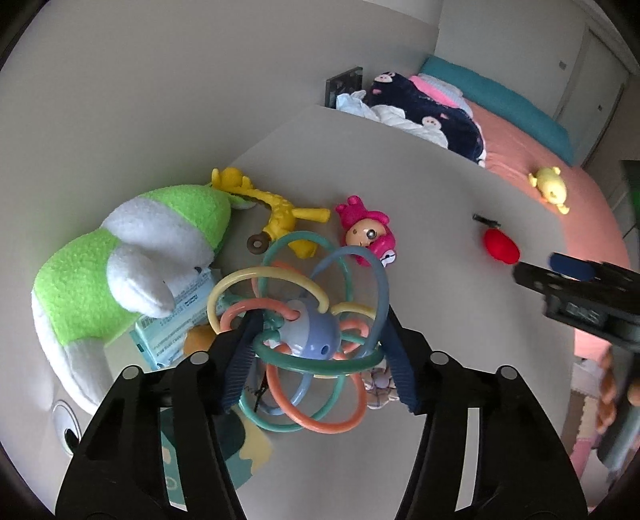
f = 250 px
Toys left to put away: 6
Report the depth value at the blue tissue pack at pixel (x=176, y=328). 14.9 centimeters.
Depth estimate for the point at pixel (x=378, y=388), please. 14.2 centimeters.
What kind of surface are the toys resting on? They are on a smooth, pale grey or white tabletop.
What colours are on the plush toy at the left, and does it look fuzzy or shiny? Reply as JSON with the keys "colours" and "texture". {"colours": ["green", "white"], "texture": "fuzzy"}
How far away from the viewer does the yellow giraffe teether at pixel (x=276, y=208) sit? 20.5 centimeters.
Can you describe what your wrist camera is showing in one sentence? My black gripper is around a colourful looped toy on a pale table with other toys on it, and a bed with pink bedding is in the background.
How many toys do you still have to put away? 6 toys
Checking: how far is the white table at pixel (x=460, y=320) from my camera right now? 18.5 centimeters.
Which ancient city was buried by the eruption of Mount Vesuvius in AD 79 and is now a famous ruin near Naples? Pompeii
